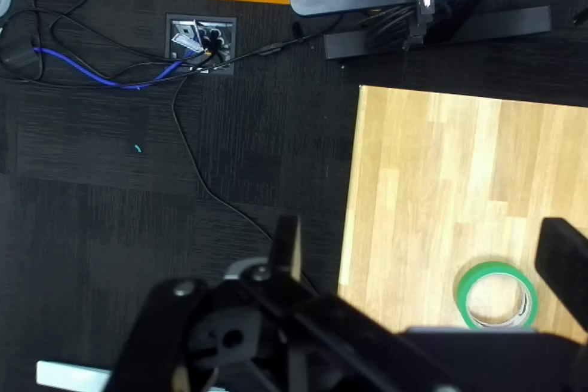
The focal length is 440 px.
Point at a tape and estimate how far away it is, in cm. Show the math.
Position in the image: (489, 268)
Opposite edges: (455, 296), (536, 292)
Apparent span = sqrt((536 - 455)**2 + (296 - 292)**2) = 81 px
Actual span ~ 10.3 cm
Distance from the camera = focal length * actual span / apparent span = 440 * 10.3 / 81 = 56.0 cm
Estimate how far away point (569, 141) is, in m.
0.57
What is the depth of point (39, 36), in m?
1.40
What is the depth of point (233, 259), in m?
1.43
